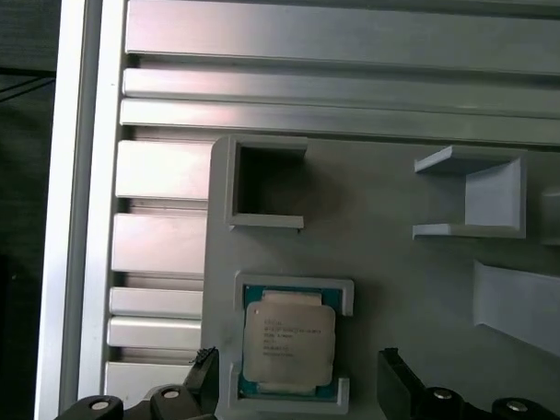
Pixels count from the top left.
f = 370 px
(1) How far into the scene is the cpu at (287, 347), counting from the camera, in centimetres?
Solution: The camera is 17.1 centimetres from the cpu at (287, 347).
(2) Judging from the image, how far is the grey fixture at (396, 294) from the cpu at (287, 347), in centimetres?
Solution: That's roughly 6.3 centimetres.
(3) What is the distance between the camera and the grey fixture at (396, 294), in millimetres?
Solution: 189 millimetres from the camera.
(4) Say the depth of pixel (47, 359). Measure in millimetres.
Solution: 191 millimetres from the camera.
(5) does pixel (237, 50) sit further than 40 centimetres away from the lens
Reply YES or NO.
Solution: NO
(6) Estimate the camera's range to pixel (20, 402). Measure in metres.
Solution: The camera is 0.997 metres from pixel (20, 402).
